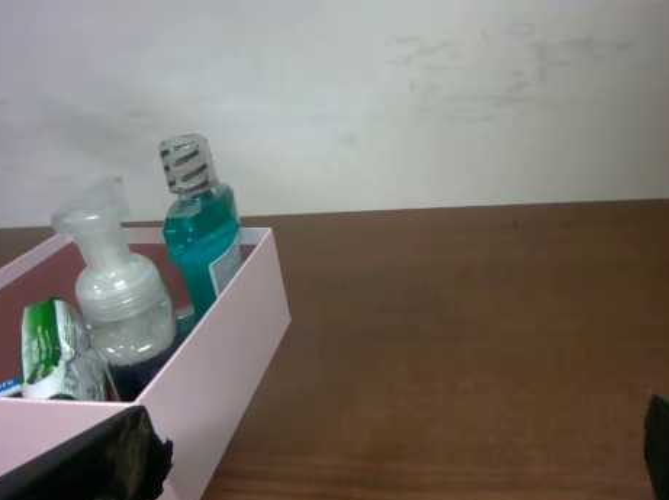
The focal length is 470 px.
side shift to align with the bottle at (121, 292) - Left: 136 mm
side shift to align with the green soap pack at (63, 367) - Left: 206 mm
depth to the bottle at (121, 292) - 244 mm
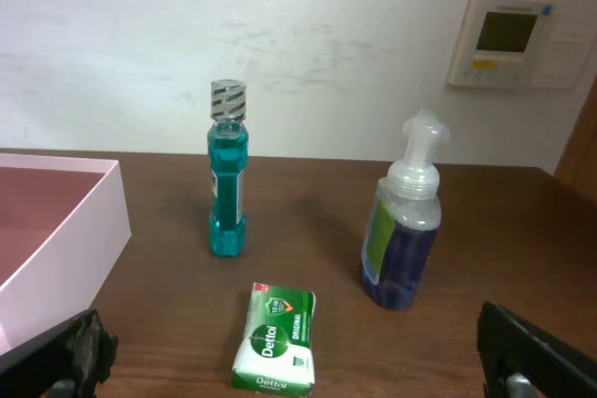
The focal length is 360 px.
side shift to align with the bottle at (406, 215) - Right: 106 mm
depth to the green soap pack at (273, 365) - 243 mm
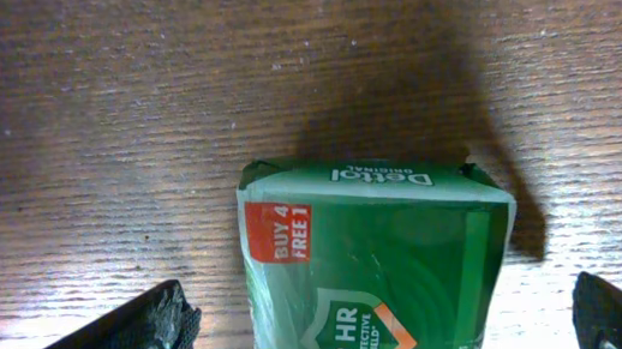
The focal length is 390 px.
side shift to align with the green soap pack at (374, 236) - Right: 2 mm
depth to the green soap pack at (374, 236) - 74 mm
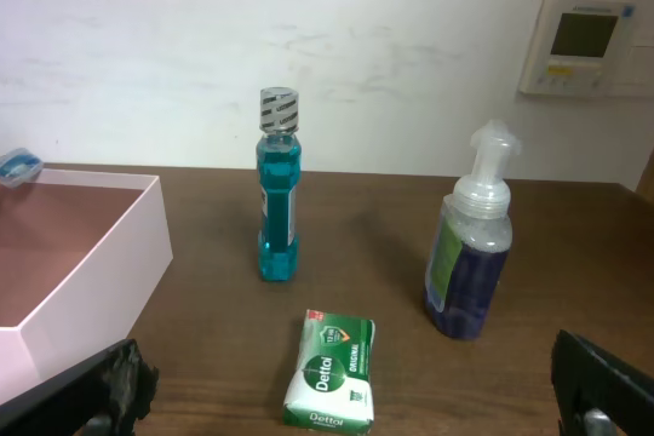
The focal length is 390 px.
side shift to align with the bottle at (474, 237) - Right: 105 mm
depth to the bottle at (474, 237) - 294 mm
